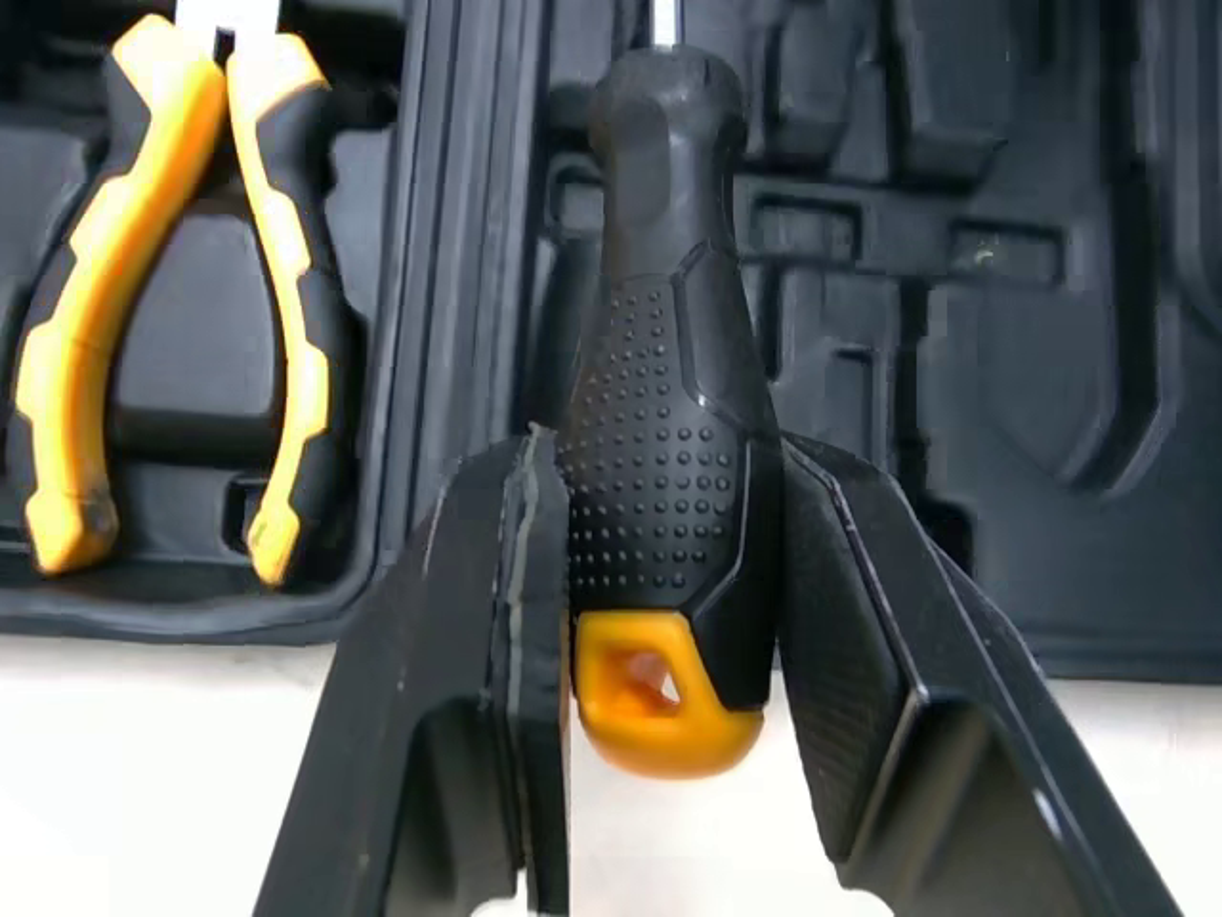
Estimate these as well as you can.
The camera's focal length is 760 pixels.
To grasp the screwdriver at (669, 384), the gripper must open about 2.3 centimeters.
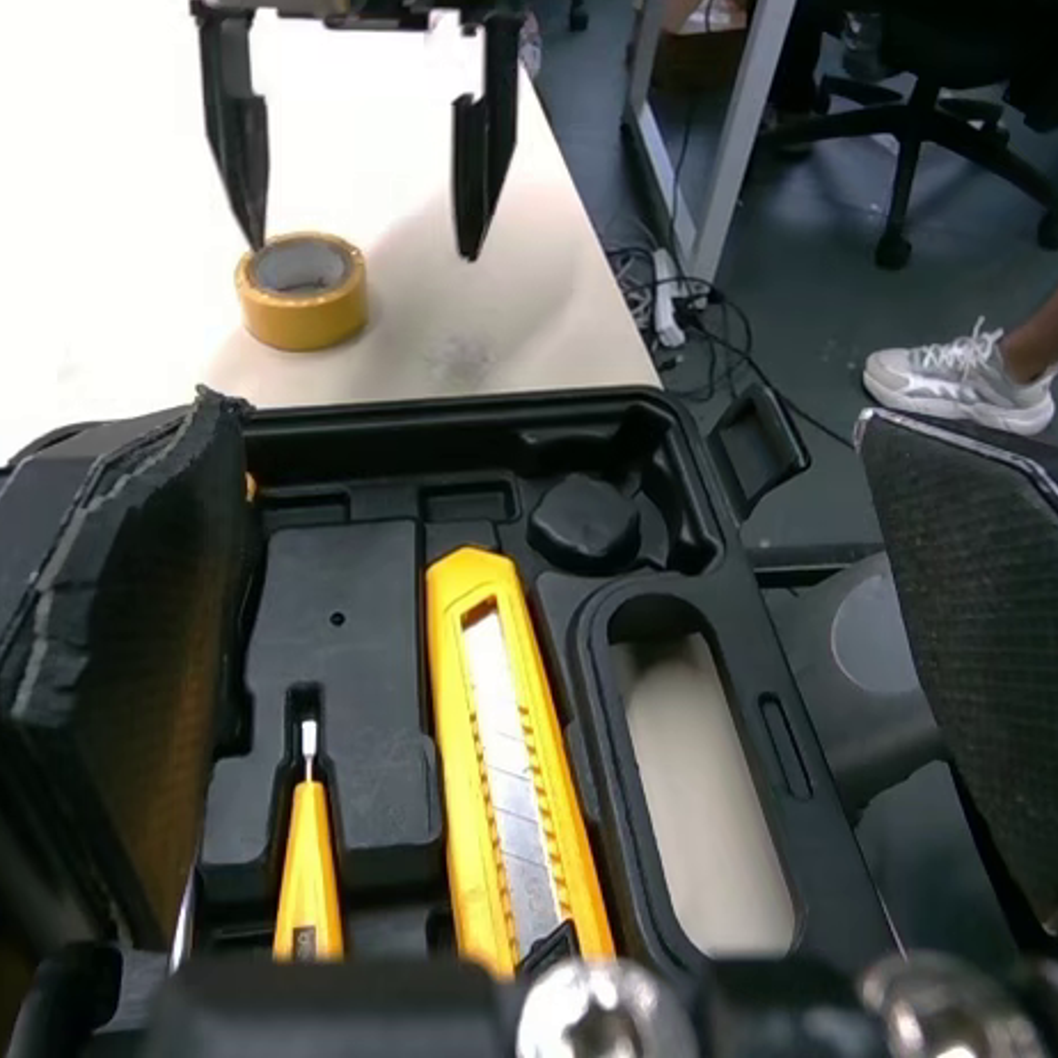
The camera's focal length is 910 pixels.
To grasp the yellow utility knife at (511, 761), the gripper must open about 2.9 centimeters.
